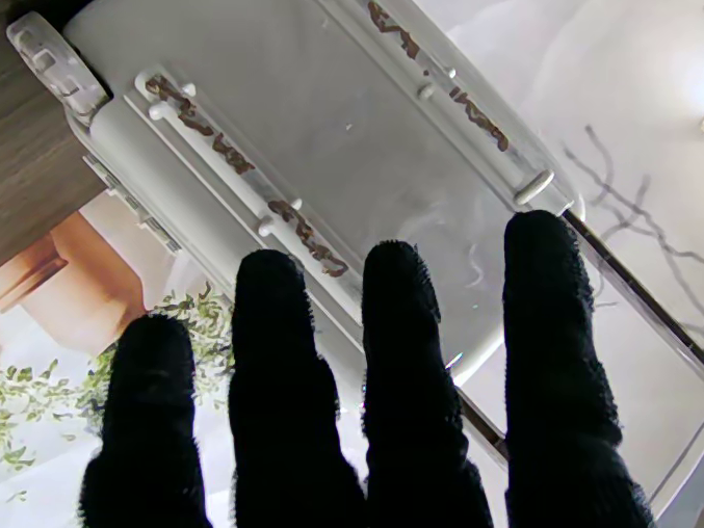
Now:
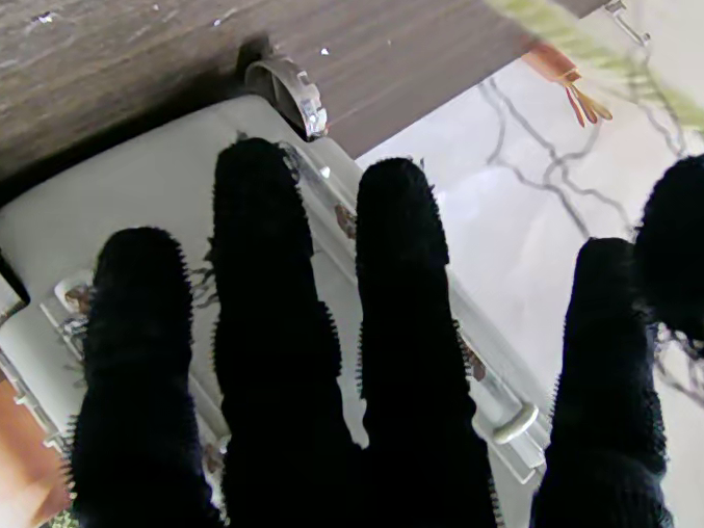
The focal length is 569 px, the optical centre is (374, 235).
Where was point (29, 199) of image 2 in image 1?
[96, 8]
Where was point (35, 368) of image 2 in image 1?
[129, 149]
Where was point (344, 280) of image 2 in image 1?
[384, 67]
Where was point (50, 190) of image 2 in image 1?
[113, 0]
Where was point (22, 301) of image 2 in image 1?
[107, 96]
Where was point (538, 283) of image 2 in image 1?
[552, 108]
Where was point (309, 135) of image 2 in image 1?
out of view
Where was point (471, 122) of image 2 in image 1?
out of view
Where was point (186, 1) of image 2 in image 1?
out of view
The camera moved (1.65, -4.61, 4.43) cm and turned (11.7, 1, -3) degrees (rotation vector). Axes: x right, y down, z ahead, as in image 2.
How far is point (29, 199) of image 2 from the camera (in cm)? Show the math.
Match in image 1: (96, 8)
Lens distortion: small
With the camera's turn undone = (96, 8) rotated by (-11.7, -1, 3) degrees = (109, 119)
Parallax in x = 109 − 29 = 80 px
Pixels from centre = 109 − 374 = -265 px
Depth = (focal length × move right − pixels from centre × move ahead) ÷ parallax = (569 × 1.65 − (-265) × 4.43) ÷ 80 = (938.85 − (-1173.95)) ÷ 80 = 2112.8 ÷ 80 = 26.4 cm
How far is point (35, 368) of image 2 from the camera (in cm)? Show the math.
Match in image 1: (129, 149)
Lens distortion: small
With the camera's turn undone = (129, 149) rotated by (-11.7, -1, 3) degrees = (122, 253)
Parallax in y = 253 − 368 = -115 px
Pixels from centre = 253 − 235 = 18 px
Depth = (focal length × move down − pixels from centre × move ahead) ÷ parallax = (569 × (-4.61) − 18 × 4.43) ÷ (-115) = (-2623.09 − 79.74) ÷ (-115) = -2702.83 ÷ (-115) = 23.5 cm
